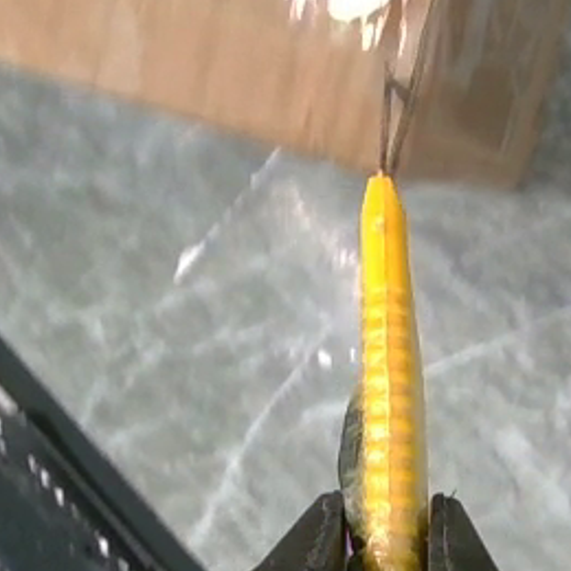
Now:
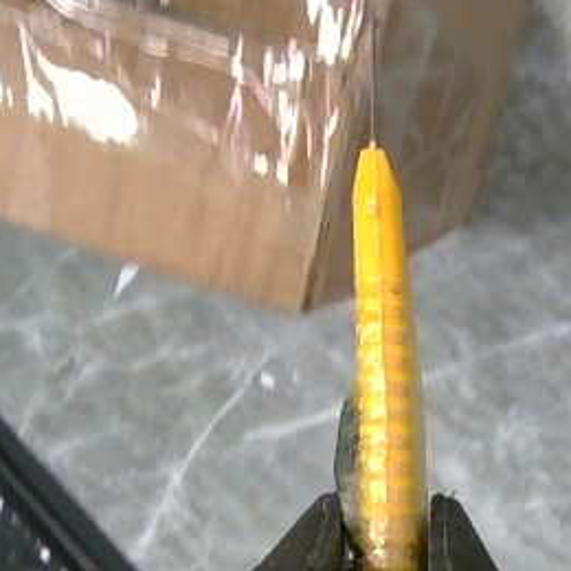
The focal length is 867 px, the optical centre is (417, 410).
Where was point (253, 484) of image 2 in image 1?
[310, 464]
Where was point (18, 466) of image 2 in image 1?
[78, 459]
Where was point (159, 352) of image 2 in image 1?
[217, 334]
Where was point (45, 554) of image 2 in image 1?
[103, 546]
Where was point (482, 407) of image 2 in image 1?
[540, 375]
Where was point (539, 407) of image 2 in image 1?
out of view
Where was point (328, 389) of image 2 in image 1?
hidden
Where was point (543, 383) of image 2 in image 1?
out of view
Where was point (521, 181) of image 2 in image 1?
out of view
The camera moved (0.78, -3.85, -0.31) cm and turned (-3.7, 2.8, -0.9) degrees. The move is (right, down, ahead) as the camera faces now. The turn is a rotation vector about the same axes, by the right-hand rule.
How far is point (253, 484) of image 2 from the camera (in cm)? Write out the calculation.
Same point in image 1: (310, 464)
Lens distortion: small
Without the rotation = (310, 464) rotated by (3.7, -2.8, 0.9) degrees = (267, 406)
Parallax in y = 406 - 484 = -78 px
Pixels from centre = 406 - 410 = -4 px
Depth = (focal length * move down - pixels from centre * move ahead) / parallax = (867 * (-3.85) - (-4) * (-0.31)) / (-78) = (-3337.95 - 1.24) / (-78) = -3339.19 / (-78) = 42.8 cm
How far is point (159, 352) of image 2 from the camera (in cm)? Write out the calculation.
Same point in image 1: (217, 334)
Lens distortion: small
Without the rotation = (217, 334) rotated by (3.7, -2.8, 0.9) degrees = (172, 272)
Parallax in y = 272 - 352 = -80 px
Pixels from centre = 272 - 410 = -138 px
Depth = (focal length * move down - pixels from centre * move ahead) / parallax = (867 * (-3.85) - (-138) * (-0.31)) / (-80) = (-3337.95 - 42.78) / (-80) = -3380.73 / (-80) = 42.3 cm
